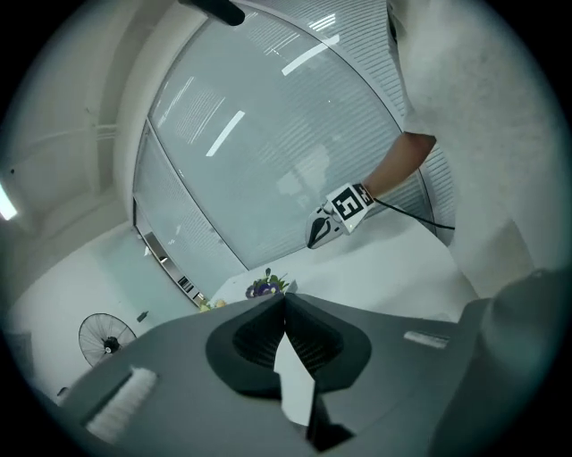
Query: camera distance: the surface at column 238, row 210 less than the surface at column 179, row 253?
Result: Yes
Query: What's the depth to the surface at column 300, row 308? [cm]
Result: 8.2
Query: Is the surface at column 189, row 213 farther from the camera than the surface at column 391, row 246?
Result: Yes
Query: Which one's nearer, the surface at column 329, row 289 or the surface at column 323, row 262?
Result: surface at column 329, row 289
